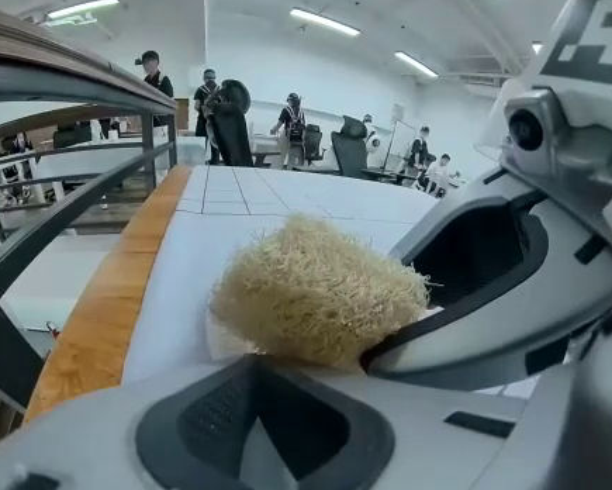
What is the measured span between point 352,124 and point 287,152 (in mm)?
2254

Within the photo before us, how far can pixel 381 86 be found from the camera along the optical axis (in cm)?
460.0

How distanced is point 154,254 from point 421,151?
5165mm

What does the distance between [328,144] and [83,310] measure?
554.2cm

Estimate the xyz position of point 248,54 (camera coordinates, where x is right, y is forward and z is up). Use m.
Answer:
(-0.909, 3.260, 3.743)

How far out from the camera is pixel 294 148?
3.752 metres

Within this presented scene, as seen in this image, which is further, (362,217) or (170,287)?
(362,217)

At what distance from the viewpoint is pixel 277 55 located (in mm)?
3479

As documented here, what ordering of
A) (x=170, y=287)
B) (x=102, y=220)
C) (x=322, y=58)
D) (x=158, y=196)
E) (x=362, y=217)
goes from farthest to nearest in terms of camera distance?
1. (x=322, y=58)
2. (x=102, y=220)
3. (x=362, y=217)
4. (x=158, y=196)
5. (x=170, y=287)

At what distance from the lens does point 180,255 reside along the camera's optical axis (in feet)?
0.596

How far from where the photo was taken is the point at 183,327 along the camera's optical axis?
119 mm

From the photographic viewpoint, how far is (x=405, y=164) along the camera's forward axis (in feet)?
14.588

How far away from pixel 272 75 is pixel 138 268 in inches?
195.37

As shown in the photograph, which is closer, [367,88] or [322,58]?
[322,58]

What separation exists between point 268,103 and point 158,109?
4122 mm

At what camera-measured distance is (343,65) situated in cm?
403.9

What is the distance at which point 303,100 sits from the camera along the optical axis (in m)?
4.193

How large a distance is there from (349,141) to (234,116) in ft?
4.057

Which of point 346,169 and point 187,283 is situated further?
point 346,169

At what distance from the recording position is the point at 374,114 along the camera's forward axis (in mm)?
4964

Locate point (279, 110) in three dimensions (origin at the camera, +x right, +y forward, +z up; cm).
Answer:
(-46.0, 412.7, 287.2)

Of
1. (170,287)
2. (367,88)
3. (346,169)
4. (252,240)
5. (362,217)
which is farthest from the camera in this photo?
(367,88)

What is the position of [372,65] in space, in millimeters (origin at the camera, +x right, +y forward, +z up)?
(1744, 4235, 4142)
